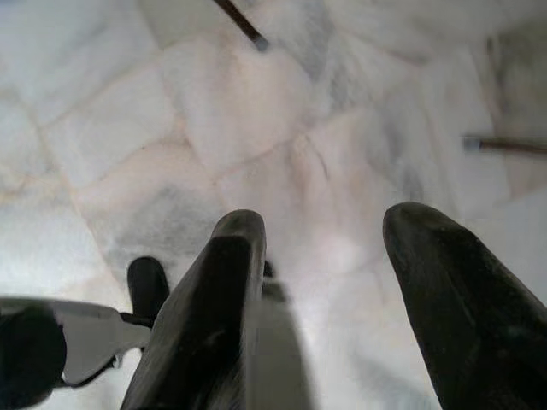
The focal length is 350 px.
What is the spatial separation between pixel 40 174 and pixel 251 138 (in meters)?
0.41

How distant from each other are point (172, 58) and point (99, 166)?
24.9 centimetres

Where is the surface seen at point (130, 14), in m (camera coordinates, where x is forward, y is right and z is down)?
(0.665, -0.288, -0.365)

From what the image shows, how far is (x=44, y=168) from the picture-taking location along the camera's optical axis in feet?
2.15

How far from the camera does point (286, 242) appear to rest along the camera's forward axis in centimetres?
68.0

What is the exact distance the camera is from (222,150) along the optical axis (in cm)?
67.3

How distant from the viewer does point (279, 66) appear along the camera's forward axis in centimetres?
68.2

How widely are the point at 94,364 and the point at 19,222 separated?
42.8 cm

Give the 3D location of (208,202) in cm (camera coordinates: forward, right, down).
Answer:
(66.8, -13.7, -0.2)

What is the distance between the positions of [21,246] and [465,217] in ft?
2.84

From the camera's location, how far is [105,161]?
2.163 feet

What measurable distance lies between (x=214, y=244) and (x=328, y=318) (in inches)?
25.56

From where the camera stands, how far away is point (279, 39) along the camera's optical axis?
682 mm

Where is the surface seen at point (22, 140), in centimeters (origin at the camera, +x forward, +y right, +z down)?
(65.4, -48.8, -11.9)

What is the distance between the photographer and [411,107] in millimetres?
702

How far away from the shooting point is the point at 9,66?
65.5cm

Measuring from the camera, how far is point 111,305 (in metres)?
0.66

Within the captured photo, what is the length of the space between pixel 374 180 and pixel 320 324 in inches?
11.83
